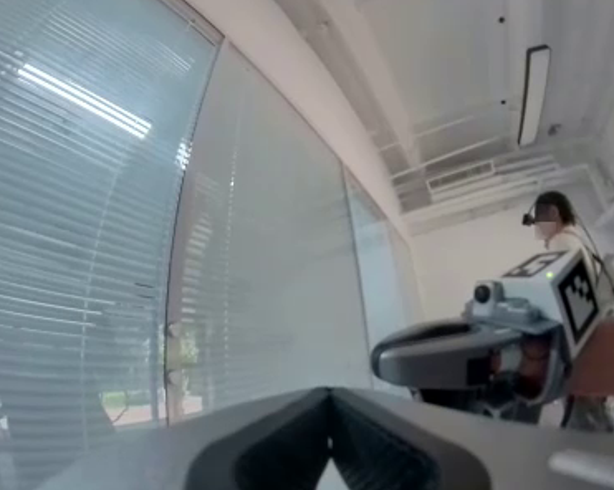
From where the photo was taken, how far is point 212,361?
0.540m

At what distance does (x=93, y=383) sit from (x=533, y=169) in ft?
14.093

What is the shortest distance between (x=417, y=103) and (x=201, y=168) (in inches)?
107.07

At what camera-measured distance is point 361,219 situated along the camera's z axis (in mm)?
1738

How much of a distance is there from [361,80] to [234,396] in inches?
109.24

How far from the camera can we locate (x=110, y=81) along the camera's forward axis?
1.565ft

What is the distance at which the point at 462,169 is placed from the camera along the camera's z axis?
121.01 inches

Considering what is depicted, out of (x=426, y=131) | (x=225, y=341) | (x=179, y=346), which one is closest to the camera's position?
(x=179, y=346)

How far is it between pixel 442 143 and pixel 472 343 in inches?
140.22

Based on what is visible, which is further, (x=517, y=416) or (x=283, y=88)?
(x=283, y=88)

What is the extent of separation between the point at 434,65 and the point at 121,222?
2.886m

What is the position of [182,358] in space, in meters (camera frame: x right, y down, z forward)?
(-0.273, 0.244, 0.482)

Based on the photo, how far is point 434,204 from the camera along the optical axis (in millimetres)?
3254

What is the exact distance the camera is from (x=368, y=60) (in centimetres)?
207.9

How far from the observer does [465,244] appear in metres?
3.027

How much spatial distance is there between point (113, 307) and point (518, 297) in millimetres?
593

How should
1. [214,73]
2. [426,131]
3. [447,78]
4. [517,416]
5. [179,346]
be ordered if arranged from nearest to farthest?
[517,416] < [179,346] < [214,73] < [447,78] < [426,131]

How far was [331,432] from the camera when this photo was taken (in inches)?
3.35

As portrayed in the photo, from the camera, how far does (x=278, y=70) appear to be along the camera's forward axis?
127.6 centimetres

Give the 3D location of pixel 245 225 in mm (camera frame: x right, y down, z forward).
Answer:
(-194, -62, 784)

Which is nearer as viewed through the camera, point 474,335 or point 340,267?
point 474,335

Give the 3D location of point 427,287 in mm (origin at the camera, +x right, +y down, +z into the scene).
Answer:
(1569, 534, 3014)

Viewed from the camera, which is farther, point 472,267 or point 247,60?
point 472,267
